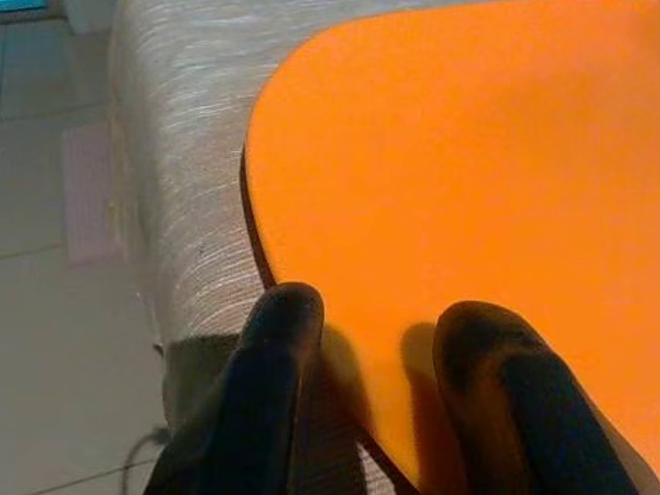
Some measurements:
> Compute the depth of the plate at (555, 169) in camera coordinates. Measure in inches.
6.2 inches.
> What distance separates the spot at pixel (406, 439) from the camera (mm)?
104 millimetres.
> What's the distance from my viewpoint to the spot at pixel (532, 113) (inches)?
6.9 inches.
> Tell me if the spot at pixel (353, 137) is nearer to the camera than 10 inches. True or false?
True.
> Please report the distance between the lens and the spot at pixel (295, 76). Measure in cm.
18.1 centimetres.
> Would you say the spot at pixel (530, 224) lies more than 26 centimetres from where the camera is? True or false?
False.
